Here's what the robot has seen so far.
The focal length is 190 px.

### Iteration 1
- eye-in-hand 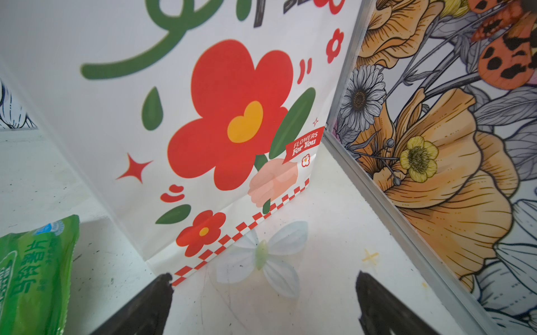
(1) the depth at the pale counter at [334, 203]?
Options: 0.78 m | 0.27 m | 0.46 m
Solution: 0.27 m
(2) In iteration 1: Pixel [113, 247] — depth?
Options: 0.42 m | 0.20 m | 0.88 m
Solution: 0.20 m

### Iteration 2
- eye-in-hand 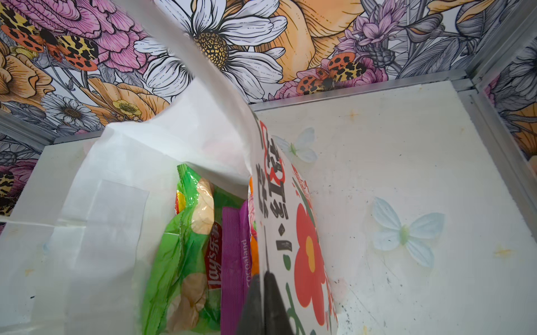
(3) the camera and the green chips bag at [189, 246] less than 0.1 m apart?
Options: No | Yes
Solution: No
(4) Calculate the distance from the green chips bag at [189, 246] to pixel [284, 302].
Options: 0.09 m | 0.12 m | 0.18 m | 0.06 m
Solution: 0.12 m
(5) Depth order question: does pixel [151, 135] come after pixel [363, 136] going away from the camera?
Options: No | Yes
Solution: No
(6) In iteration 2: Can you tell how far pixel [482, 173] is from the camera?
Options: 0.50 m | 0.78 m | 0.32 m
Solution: 0.32 m
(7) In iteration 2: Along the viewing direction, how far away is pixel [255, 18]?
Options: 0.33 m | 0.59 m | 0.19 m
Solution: 0.33 m

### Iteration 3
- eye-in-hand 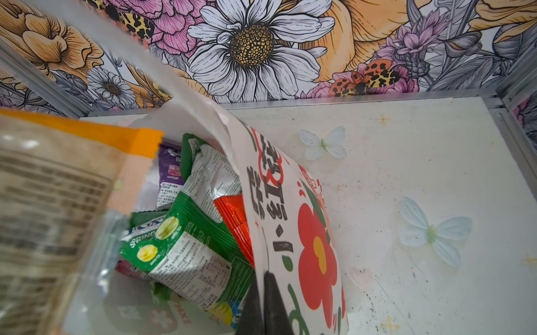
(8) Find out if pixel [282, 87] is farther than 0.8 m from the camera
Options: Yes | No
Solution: No
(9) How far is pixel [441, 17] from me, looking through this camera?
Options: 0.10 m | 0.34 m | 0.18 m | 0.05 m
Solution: 0.34 m

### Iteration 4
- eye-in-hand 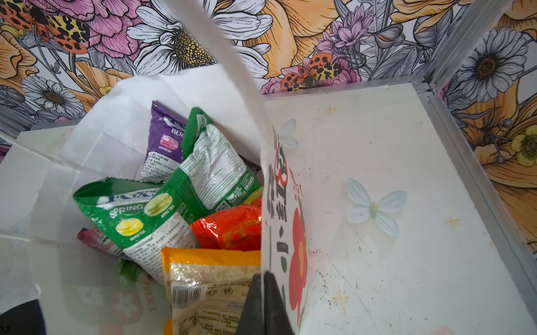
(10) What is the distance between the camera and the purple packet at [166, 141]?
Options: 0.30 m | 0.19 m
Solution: 0.19 m
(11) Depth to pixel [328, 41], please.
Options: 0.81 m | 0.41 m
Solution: 0.41 m

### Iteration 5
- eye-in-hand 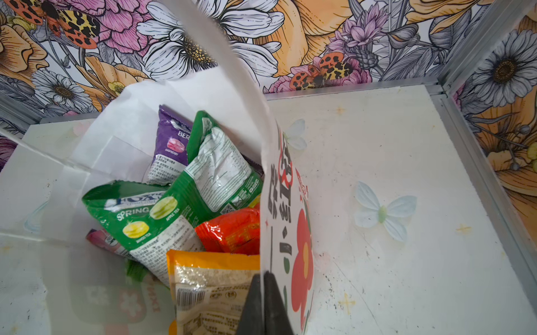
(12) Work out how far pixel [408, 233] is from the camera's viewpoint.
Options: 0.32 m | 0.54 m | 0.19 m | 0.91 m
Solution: 0.32 m
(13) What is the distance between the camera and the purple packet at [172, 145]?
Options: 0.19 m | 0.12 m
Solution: 0.19 m

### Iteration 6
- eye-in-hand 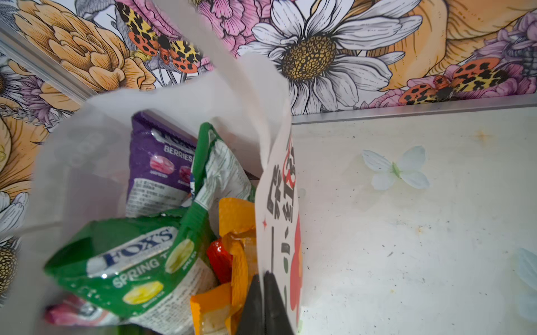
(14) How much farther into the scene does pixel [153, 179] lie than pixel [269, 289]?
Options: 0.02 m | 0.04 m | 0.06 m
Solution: 0.06 m
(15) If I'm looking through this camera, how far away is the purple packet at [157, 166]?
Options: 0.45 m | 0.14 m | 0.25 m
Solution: 0.14 m
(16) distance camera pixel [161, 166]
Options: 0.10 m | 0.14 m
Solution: 0.14 m
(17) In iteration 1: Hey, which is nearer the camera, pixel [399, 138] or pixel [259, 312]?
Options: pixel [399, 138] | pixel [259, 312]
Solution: pixel [259, 312]
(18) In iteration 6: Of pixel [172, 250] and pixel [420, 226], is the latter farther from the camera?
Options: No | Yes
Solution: Yes
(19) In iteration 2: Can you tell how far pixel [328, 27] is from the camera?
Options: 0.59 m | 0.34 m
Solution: 0.34 m
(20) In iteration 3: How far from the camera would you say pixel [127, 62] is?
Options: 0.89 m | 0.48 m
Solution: 0.48 m
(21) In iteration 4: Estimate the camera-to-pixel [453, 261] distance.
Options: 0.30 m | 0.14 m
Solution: 0.30 m
